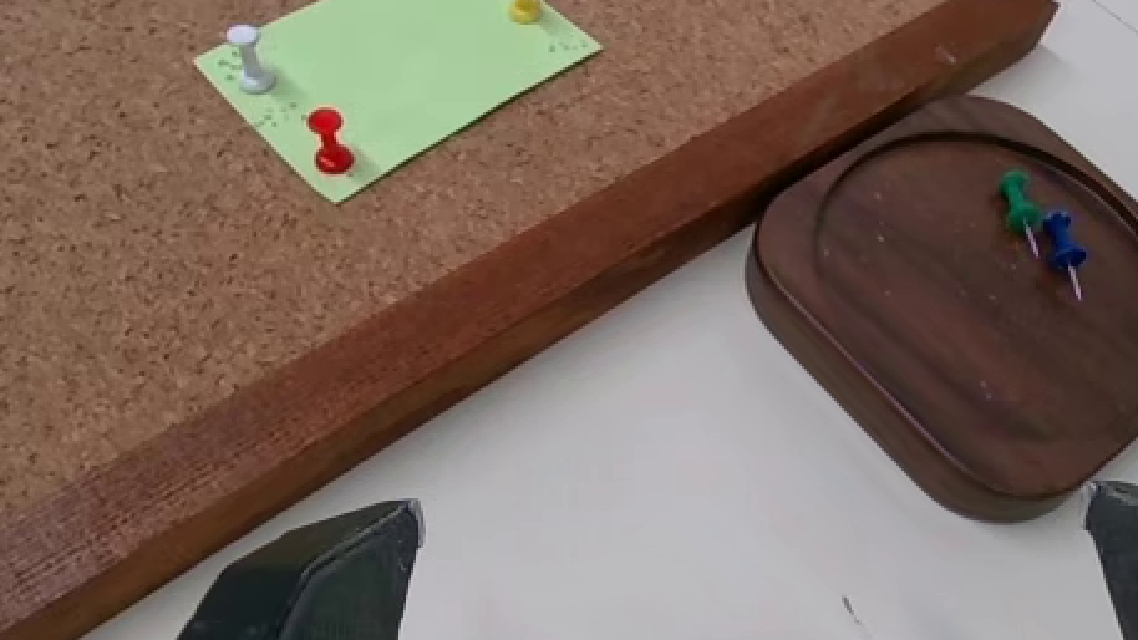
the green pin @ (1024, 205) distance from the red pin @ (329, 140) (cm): 15.0
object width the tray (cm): 8.7
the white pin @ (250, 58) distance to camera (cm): 20.5
